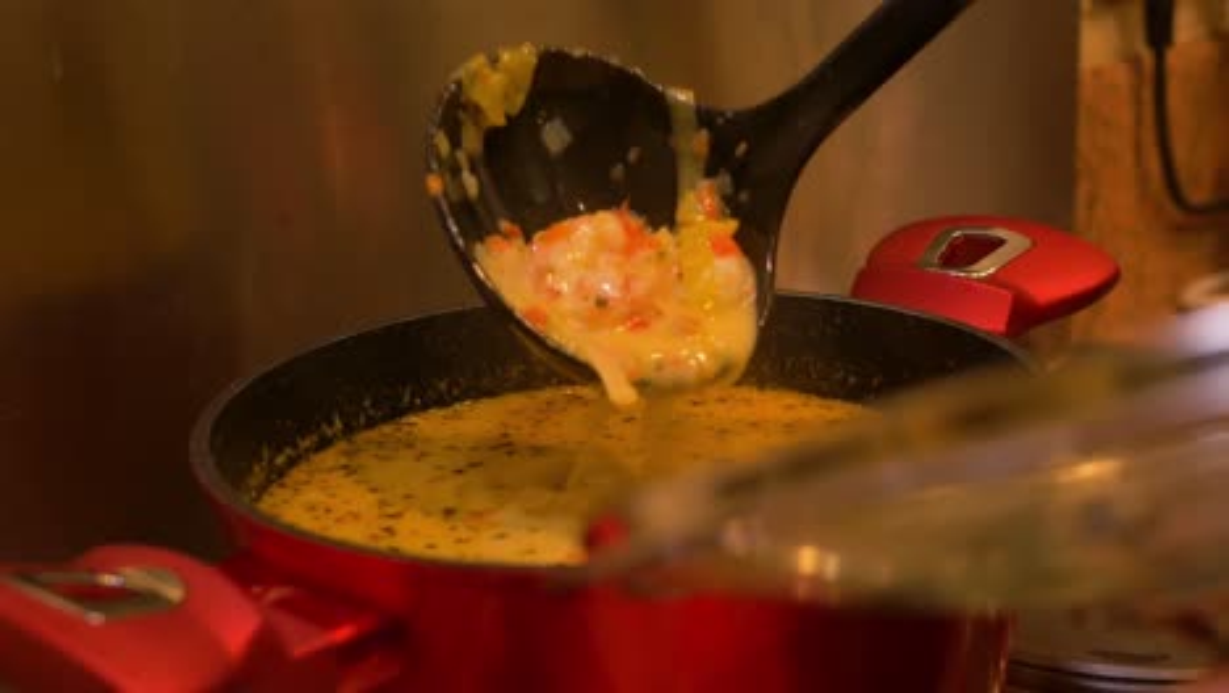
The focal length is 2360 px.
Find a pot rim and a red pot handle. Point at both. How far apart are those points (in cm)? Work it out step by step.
Pot rim: pixel (481, 568), depth ≈ 55.4 cm
Red pot handle: pixel (986, 271), depth ≈ 75.7 cm
Offset in the image plane ≈ 16.9 cm
Depth offset = 75.7 - 55.4 = 20.3 cm
Straight-line distance = sqrt(offset in the image plane^2 + depth offset^2) = sqrt(16.9^2 + 20.3^2) = 26.4 cm
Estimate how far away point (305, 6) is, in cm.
71.9
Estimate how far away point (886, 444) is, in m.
0.43
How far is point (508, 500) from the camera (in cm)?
69.4
